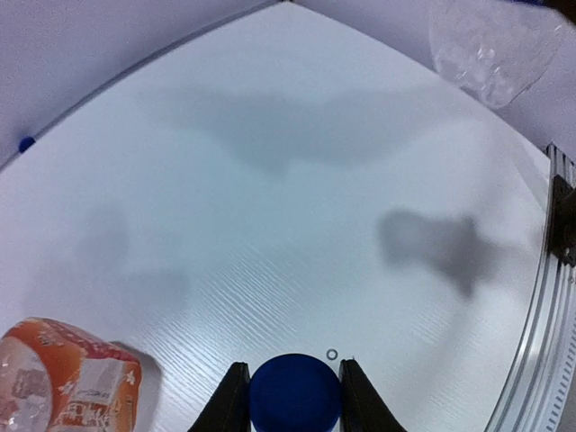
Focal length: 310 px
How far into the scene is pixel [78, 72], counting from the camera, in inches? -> 15 inches
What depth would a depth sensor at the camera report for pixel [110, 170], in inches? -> 14 inches
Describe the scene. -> A black gripper with a round blue object between its fingers is seen over a pale, mostly empty surface with soft shadows. An orange and white item sits at the lower left, and something clear and crinkled is at the upper right. A ridged metallic strip runs along the right side.
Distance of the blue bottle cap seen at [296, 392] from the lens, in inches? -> 3 inches
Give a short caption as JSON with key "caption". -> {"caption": "A gripper with a round blue object over a white surface"}
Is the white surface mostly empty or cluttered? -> Mostly empty
